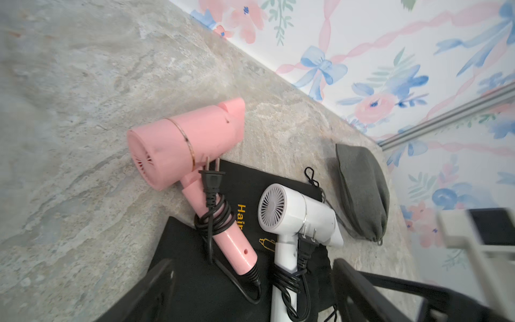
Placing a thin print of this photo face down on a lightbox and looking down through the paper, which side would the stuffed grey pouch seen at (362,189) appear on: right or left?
left

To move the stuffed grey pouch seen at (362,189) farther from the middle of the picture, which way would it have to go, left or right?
right

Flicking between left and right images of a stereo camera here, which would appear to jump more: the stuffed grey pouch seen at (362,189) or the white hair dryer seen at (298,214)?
the white hair dryer

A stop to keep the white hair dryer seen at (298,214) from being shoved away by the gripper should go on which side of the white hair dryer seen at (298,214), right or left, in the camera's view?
right

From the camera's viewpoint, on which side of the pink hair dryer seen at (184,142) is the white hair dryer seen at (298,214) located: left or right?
right

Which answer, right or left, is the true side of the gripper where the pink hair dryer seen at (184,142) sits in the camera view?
left

